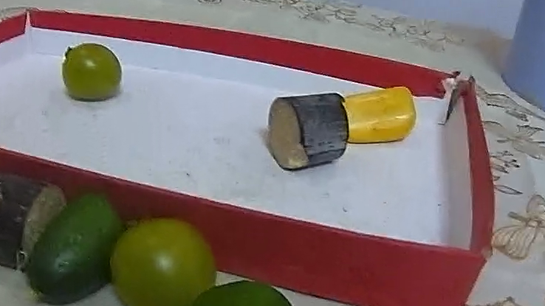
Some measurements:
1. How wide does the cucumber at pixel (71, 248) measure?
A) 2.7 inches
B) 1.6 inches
B)
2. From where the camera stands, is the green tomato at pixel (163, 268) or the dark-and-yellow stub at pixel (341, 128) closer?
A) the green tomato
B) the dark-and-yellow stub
A)
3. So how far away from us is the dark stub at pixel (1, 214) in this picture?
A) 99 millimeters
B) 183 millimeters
B)
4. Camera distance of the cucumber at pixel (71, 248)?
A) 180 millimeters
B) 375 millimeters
A)
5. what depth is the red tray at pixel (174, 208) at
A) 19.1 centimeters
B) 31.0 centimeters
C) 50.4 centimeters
A)
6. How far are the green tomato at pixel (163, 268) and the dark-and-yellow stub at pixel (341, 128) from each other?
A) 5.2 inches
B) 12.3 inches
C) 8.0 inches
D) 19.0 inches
A)
